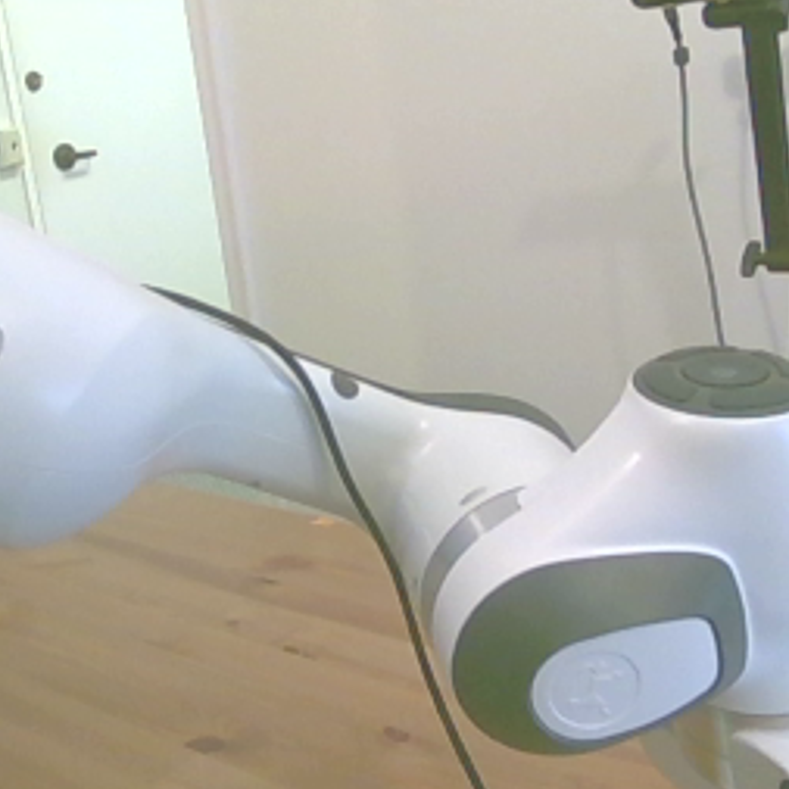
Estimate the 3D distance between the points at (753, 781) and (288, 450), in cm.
22.6
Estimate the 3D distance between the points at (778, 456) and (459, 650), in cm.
13.2
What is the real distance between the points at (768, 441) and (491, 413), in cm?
13.9
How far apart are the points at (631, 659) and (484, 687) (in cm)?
5.2
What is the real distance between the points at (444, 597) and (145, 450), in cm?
12.9
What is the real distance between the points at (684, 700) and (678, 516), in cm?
6.6
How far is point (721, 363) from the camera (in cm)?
46.4
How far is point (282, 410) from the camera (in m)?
0.512
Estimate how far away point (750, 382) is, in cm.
44.5
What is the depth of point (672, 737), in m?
0.595
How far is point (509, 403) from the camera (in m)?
0.564
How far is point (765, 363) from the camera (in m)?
0.459
